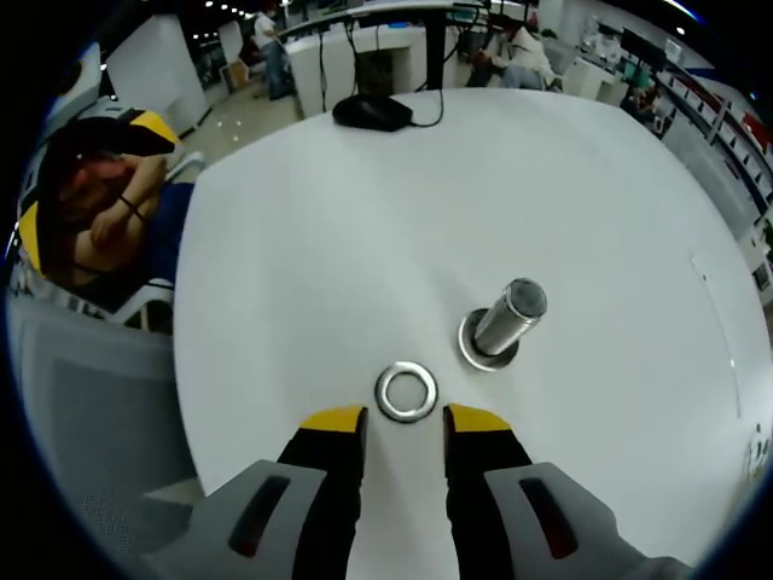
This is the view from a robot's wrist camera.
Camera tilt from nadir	28°
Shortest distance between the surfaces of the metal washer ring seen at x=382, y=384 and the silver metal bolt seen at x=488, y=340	21 mm
